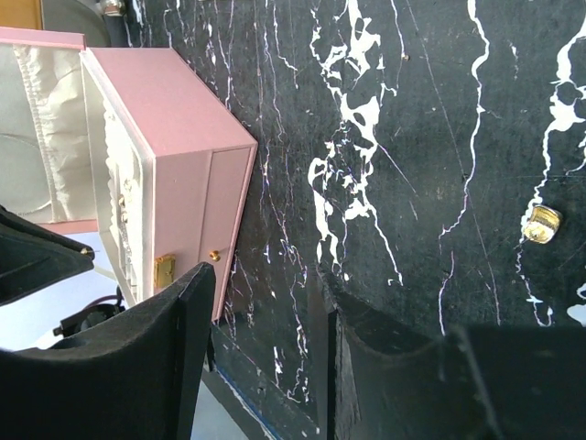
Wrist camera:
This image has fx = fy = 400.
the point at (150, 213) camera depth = 0.28 m.
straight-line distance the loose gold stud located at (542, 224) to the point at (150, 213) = 0.23 m.
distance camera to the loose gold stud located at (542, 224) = 0.14 m.
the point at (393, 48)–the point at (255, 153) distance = 0.14 m.
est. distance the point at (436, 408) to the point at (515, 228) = 0.14 m.
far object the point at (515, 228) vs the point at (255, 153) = The point at (255, 153).
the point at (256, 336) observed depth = 0.37 m.
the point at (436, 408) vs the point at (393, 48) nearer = The point at (436, 408).
